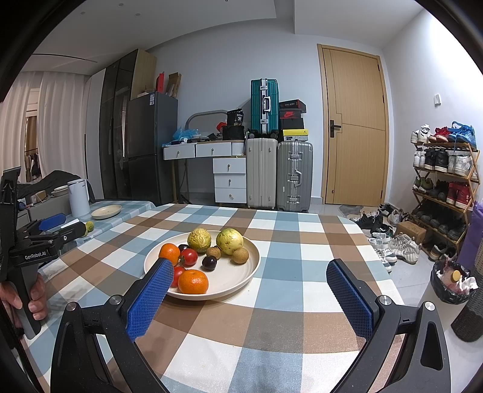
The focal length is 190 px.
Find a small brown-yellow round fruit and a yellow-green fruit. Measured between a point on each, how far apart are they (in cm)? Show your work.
Small brown-yellow round fruit: at (240, 255), depth ≈ 30.5 cm
Yellow-green fruit: at (198, 239), depth ≈ 32.4 cm
Offset across the image ≈ 8.1 cm
Depth offset = 32.4 − 30.5 = 1.9 cm
Distance = √(offset across the image² + depth offset²) = √(8.1² + 1.9²) = 8.3 cm
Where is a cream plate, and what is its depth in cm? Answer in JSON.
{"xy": [228, 276], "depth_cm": 27.9}
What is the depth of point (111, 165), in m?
2.15
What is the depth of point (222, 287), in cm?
25.2
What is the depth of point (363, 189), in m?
2.09
